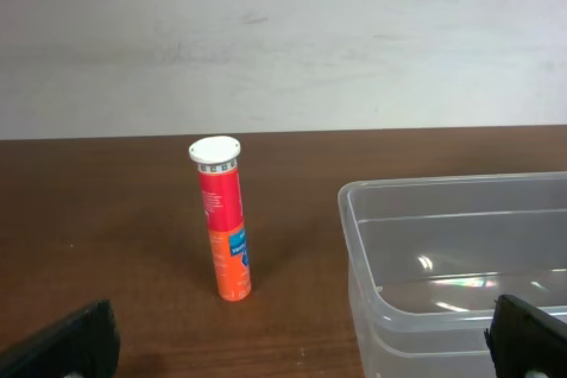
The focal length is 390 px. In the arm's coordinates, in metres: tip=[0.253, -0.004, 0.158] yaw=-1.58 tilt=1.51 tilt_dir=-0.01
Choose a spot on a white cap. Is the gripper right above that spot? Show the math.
White cap: pixel (215, 150)
Where the gripper would land: below the picture
Gap right in the picture ≈ -0.064 m
Gap up in the picture ≈ 0.172 m
Picture right, in the arm's axes = (cos(yaw), sin(yaw)) = (cos(-1.58), sin(-1.58)) = (-0.009, -1.000)
Picture up, in the arm's axes = (-sin(yaw), cos(yaw)) = (1.000, -0.009)
Move = gap right × picture right + gap up × picture up = -0.064 × (-0.009, -1.000) + 0.172 × (1.000, -0.009) = (0.173, 0.062) m
Target = tip + move = (0.253, -0.004) + (0.173, 0.062) = (0.426, 0.058) m
Distance to move = √(0.173² + 0.062²) = 0.184 m
Lined up (within 0.02 m)? 0.184 ≥ 0.02, so no
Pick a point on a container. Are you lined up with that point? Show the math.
Container: pixel (458, 240)
Where the gripper would land: below the picture
Gap right in the picture ≈ 0.125 m
Gap up in the picture ≈ 0.191 m
Picture right, in the arm's axes = (cos(yaw), sin(yaw)) = (cos(-1.58), sin(-1.58)) = (-0.009, -1.000)
Picture up, in the arm's axes = (-sin(yaw), cos(yaw)) = (1.000, -0.009)
Move = gap right × picture right + gap up × picture up = 0.125 × (-0.009, -1.000) + 0.191 × (1.000, -0.009) = (0.190, -0.127) m
Target = tip + move = (0.253, -0.004) + (0.190, -0.127) = (0.443, -0.131) m
Distance to move = √(0.190² + (-0.127)²) = 0.229 m
Lined up (within 0.02 m)? 0.229 ≥ 0.02, so no
